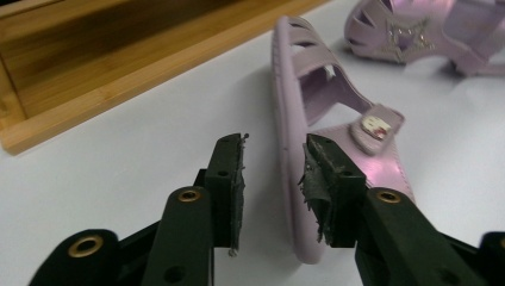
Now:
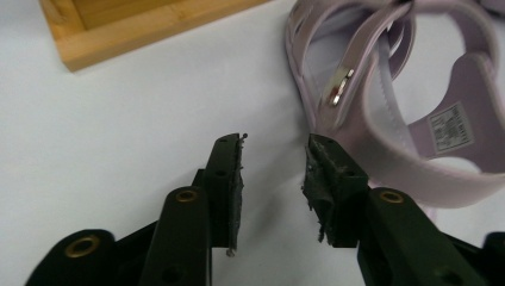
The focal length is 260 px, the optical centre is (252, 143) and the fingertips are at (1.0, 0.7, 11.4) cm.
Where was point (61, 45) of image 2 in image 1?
[3, 135]
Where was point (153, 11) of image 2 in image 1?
[84, 95]
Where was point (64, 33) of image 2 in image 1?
[7, 125]
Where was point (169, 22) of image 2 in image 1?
[97, 102]
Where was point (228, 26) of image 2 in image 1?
[148, 98]
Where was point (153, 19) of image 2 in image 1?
[83, 102]
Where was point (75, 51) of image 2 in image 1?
[16, 138]
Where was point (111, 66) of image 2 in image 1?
[48, 145]
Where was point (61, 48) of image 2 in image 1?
[3, 137]
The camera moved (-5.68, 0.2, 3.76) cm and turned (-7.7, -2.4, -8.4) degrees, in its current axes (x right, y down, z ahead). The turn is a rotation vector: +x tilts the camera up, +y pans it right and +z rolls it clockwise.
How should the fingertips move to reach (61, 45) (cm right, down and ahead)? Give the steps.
In image 1: (3, 135)
Lens distortion: small
With the camera's turn undone = (3, 135) rotated by (7.7, 2.4, 8.4) degrees = (24, 66)
Parallax in x = 24 - 61 = -37 px
Pixels from centre = 24 - 252 = -228 px
Depth = (focal length * move right - pixels from centre * move ahead) / parallax = (260 * (-5.68) - (-228) * 3.76) / (-37) = (-1476.8 - (-857.28)) / (-37) = -619.52 / (-37) = 16.7 cm
Right of the camera ~ -12.4 cm
Down from the camera ~ -6.4 cm
Offset = (right, down, depth) - fingertips = (-12.4, -6.4, 16.7) - (1.0, 0.7, 11.4) = (-13.4, -7.1, 5.3) cm
Is that point where the fingertips would close? no
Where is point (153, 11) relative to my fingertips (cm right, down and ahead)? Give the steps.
In image 1: (84, 95)
Lens distortion: small
With the camera's turn undone = (84, 95) rotated by (7.7, 2.4, 8.4) degrees = (104, 36)
Parallax in x = 104 - 153 = -49 px
Pixels from centre = 104 - 252 = -148 px
Depth = (focal length * move right - pixels from centre * move ahead) / parallax = (260 * (-5.68) - (-148) * 3.76) / (-49) = (-1476.8 - (-556.48)) / (-49) = -920.32 / (-49) = 18.8 cm
Right of the camera = (x - centre x) * depth / focal length = (153 - 252) * 18.8 / 260 = -7.2 cm
Down from the camera = (y - centre y) * depth / focal length = (11 - 143) * 18.8 / 260 = -9.5 cm
Offset = (right, down, depth) - fingertips = (-7.2, -9.5, 18.8) - (1.0, 0.7, 11.4) = (-8.2, -10.2, 7.4) cm
Is that point where the fingertips would close? no
